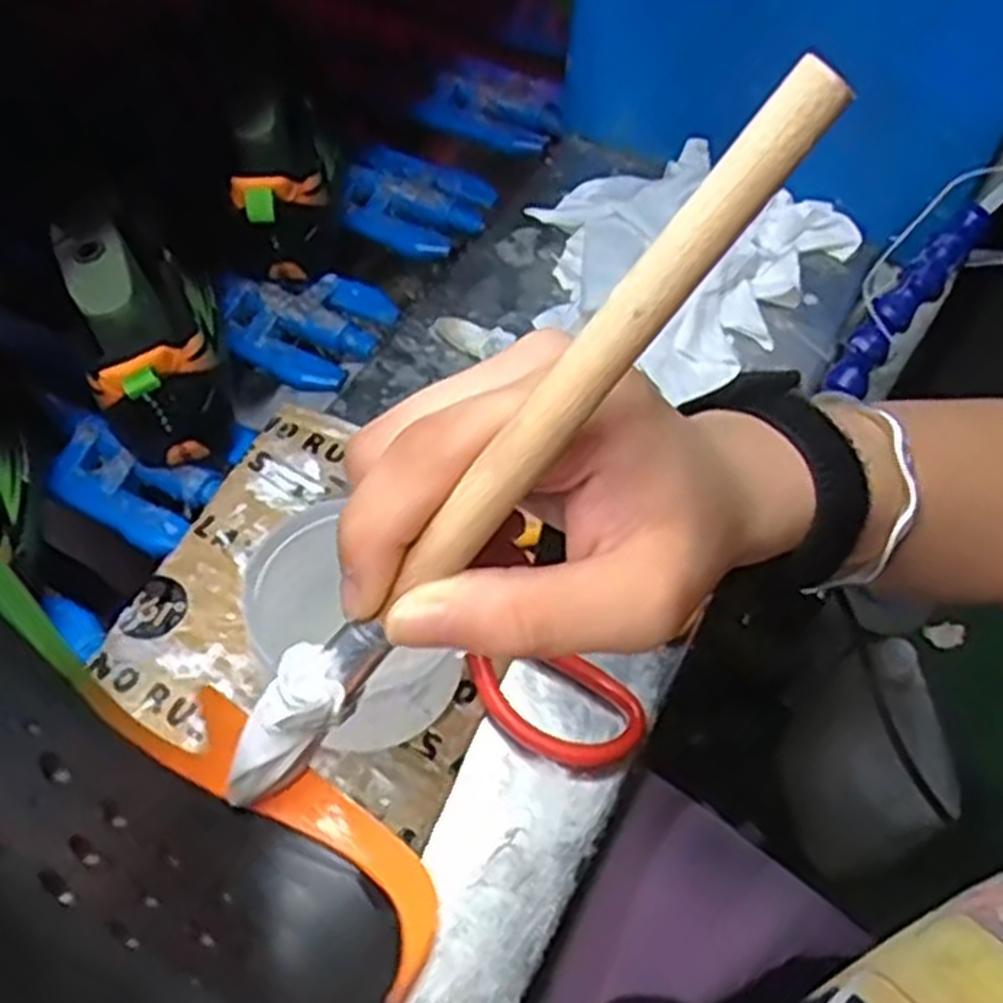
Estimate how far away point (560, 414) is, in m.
0.179
